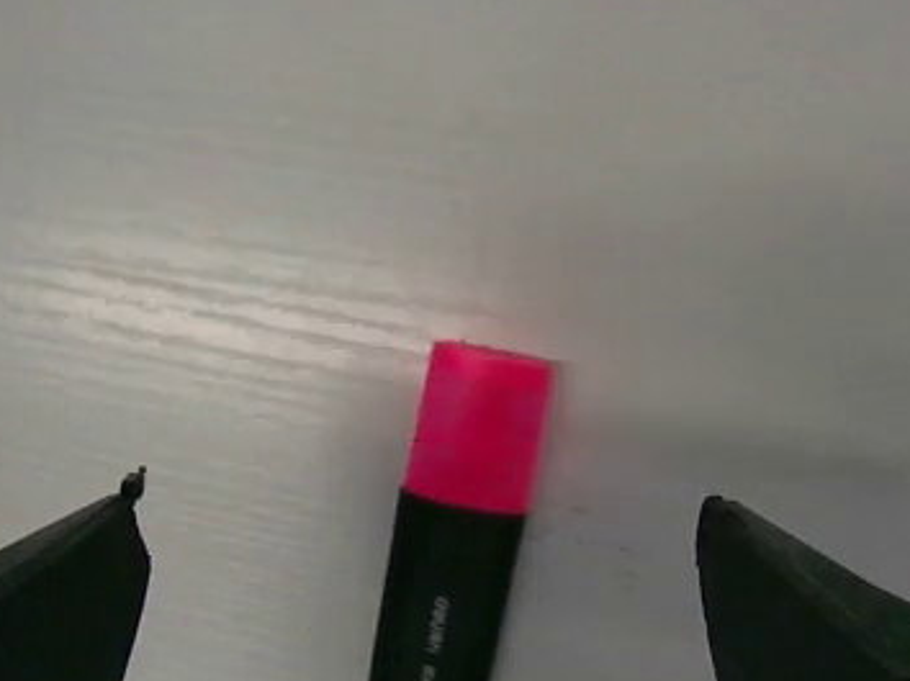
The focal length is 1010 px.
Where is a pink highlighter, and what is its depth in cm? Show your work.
Pixel: (471, 471)
Edges: (389, 573), (504, 598)
Size in the image = √((504 - 389)² + (598 - 573)²) = 118 px
True size ≈ 2.5 cm
Depth = focal length · true size / size in the image = 1010 · 2.5 / 118 = 21.4 cm
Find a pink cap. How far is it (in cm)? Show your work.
Pixel: (481, 412)
Edges: (464, 508), (495, 351)
Size in the image = √((495 - 464)² + (508 - 351)²) = 160 px
True size ≈ 3.3 cm
Depth = focal length · true size / size in the image = 1010 · 3.3 / 160 = 20.8 cm
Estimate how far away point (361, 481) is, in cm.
22.5
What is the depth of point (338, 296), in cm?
22.3
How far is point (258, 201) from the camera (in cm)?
22.3
